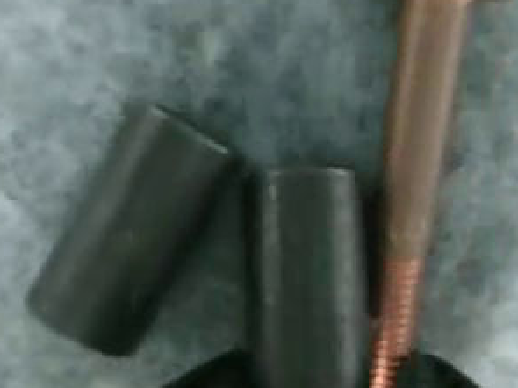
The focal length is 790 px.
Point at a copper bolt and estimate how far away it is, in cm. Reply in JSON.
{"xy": [422, 106], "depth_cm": 11.5}
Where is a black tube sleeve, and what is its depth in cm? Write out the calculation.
Pixel: (308, 287)
Edges: (255, 290), (366, 290)
Apparent size = 366 - 255 = 111 px
Real size ~ 1.5 cm
Distance from the camera = focal length * real size / apparent size = 790 * 1.5 / 111 = 10.7 cm
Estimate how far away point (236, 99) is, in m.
0.121
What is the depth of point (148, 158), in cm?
10.9
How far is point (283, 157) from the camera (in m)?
0.122
